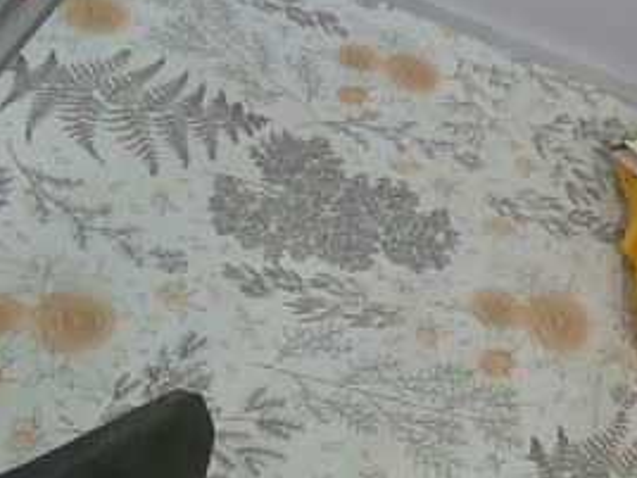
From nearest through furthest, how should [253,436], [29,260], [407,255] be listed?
[253,436], [29,260], [407,255]

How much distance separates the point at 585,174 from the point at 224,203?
254mm

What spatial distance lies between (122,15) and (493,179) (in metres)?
0.268

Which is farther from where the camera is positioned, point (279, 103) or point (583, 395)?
point (279, 103)

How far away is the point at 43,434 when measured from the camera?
469mm

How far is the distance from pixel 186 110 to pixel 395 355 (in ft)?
0.689

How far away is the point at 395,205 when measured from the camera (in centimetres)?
59.5

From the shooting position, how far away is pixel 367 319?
538mm

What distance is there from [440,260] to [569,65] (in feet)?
0.793

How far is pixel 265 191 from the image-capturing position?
1.914 feet

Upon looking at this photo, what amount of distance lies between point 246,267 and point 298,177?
0.259 feet

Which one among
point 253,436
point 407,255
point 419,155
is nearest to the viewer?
point 253,436

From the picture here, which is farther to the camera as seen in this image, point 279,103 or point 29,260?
point 279,103

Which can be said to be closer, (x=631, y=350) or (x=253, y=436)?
(x=253, y=436)

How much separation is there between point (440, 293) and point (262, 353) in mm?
116

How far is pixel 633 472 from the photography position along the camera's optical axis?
503 mm

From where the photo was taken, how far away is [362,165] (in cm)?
61.1

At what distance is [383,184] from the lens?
605 mm

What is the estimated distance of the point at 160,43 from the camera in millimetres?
645

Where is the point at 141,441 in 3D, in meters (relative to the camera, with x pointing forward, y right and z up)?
(0.130, -0.024, -0.028)

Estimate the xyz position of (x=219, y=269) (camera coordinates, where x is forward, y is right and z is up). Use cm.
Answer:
(54.3, -5.4, -1.8)

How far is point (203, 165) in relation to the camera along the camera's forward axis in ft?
1.929

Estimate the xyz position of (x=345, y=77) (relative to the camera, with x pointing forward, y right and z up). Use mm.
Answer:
(658, 21, 111)
